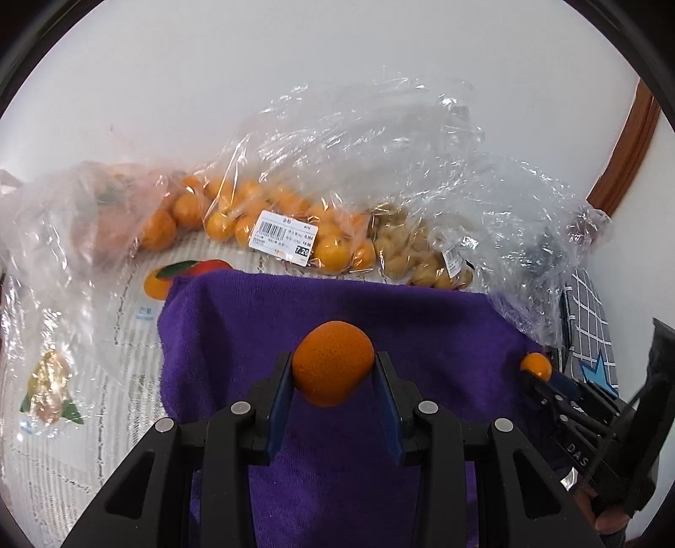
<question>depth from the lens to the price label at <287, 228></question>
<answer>Around 22.9 cm.</answer>
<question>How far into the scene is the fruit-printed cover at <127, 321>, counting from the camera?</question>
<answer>Around 16.3 cm.</answer>
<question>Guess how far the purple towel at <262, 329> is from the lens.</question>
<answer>Around 18.2 cm.</answer>
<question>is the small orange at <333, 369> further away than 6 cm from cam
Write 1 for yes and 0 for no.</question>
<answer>1</answer>
